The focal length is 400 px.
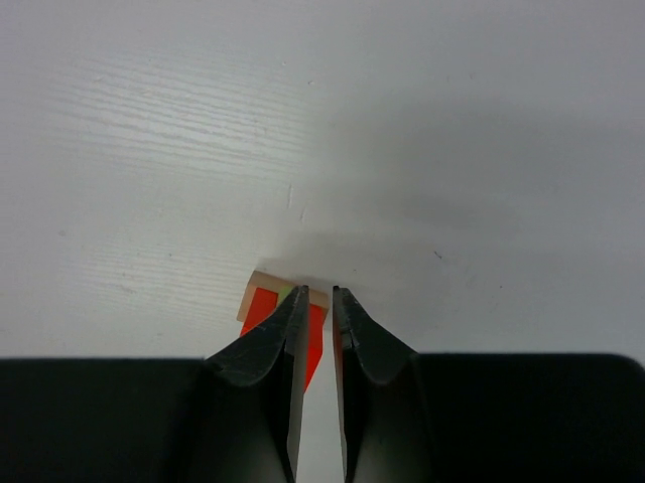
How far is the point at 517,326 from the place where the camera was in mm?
261

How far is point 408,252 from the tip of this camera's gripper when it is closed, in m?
0.114

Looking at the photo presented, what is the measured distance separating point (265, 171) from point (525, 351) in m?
0.209

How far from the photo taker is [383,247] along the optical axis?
0.811ft

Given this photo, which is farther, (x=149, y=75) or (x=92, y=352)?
(x=92, y=352)

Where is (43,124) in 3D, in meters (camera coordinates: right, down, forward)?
(-0.160, -0.067, 0.228)

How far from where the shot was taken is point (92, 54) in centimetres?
21.9

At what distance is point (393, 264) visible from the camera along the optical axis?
0.820ft

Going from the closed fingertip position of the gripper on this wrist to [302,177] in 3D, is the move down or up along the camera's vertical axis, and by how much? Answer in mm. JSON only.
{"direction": "up", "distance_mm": 58}

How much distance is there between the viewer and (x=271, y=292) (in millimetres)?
228

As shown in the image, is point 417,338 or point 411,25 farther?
point 417,338

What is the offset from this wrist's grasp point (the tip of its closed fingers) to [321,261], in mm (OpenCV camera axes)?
(2, -7, 100)

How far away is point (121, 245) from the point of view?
0.245 m

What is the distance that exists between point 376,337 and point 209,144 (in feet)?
0.582

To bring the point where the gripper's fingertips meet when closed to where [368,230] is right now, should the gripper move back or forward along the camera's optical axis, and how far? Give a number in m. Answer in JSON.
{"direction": "forward", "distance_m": 0.096}

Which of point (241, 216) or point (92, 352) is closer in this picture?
point (241, 216)

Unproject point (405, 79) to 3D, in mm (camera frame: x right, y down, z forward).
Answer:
(49, -91, 224)

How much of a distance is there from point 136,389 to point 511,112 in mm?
249

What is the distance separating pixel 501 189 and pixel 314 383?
174 millimetres

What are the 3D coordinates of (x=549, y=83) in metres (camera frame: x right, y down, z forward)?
(0.132, -0.090, 0.224)

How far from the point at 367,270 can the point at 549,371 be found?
218mm

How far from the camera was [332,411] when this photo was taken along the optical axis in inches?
10.85

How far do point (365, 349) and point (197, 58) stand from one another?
0.655 ft

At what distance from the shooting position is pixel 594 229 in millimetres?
245

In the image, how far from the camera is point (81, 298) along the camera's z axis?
0.254 meters
